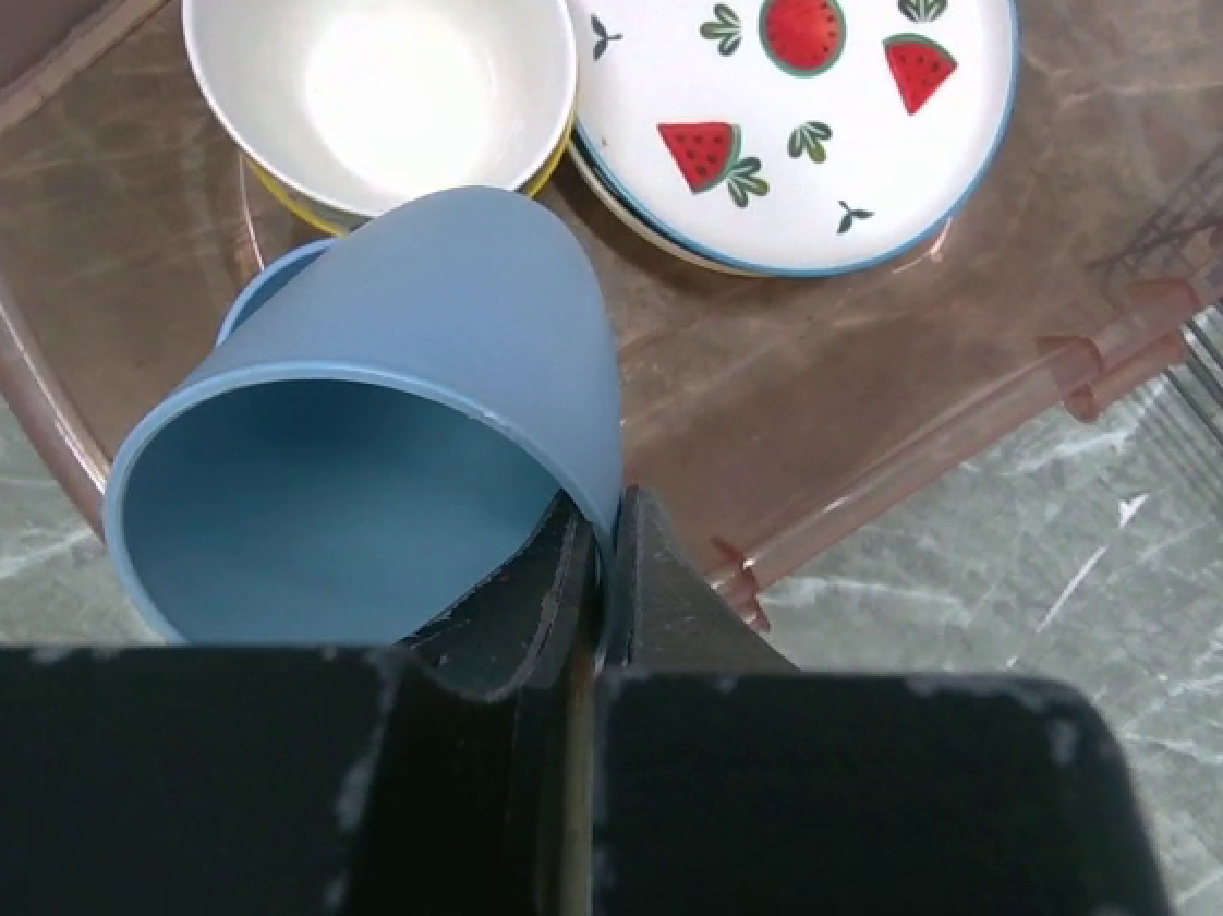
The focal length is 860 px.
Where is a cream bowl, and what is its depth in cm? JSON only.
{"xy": [380, 42], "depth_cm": 30.3}
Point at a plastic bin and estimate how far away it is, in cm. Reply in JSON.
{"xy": [792, 408], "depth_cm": 41.8}
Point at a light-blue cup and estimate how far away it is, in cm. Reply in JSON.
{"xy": [384, 511], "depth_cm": 17.4}
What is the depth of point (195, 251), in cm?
36.1
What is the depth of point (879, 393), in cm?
42.8
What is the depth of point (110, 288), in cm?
35.4
